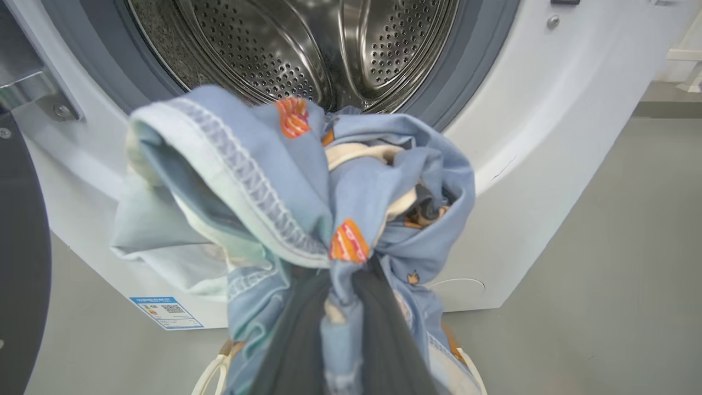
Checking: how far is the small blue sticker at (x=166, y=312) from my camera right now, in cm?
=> 38.6 cm
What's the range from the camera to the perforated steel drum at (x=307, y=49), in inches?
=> 17.4 in
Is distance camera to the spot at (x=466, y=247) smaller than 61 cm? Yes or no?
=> yes
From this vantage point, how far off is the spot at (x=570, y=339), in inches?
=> 15.6 in
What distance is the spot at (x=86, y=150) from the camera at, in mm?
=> 208 mm
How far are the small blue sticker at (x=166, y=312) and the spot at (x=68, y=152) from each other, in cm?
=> 28.1 cm
